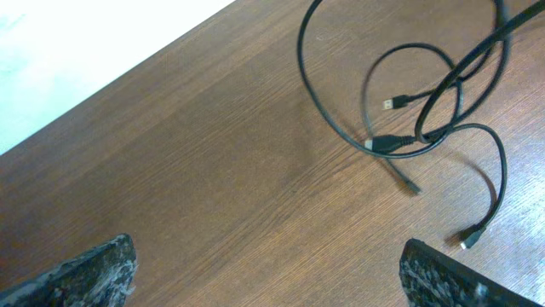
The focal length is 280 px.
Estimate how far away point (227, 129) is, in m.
0.475
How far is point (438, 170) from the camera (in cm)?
39.9
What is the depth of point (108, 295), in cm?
8.1
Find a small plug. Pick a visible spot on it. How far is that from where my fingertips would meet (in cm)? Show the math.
Where the fingertips would meet: pixel (270, 252), depth: about 9.5 cm
Small plug: pixel (383, 144), depth: about 42.3 cm
Ahead = object depth - fingertip depth = 42.3 - 9.5 = 32.8 cm
Right of the fingertips: about 17.0 cm
Down from the fingertips: about -4.8 cm
Straight-line distance = sqrt(ahead^2 + right^2 + down^2) = sqrt(32.8^2 + 17.0^2 + (-4.8)^2) = 37.3 cm
